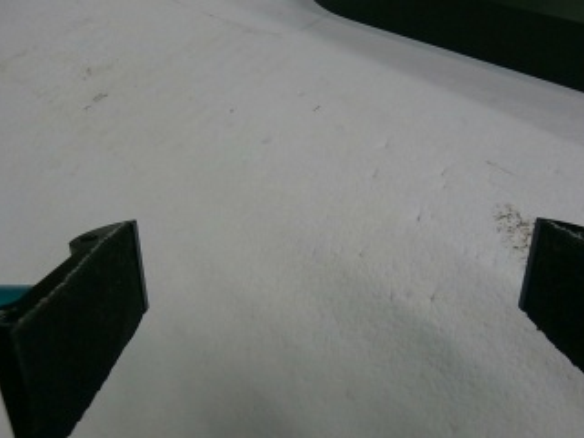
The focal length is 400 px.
### What distance separates the surface at (455, 396) from the camera? (in millimetres)
116 millimetres

### Would you say the surface at (221, 353) sits under 90 millimetres away from the camera?
No

### Relative to the camera, is the surface at (493, 101) nearer than the surface at (183, 396)?
No

### Say which is nearer to the lens: the surface at (515, 101) or the surface at (541, 292).
The surface at (541, 292)

### I want to know how far the surface at (437, 132) is from the camera. (in millimetres)
182 millimetres

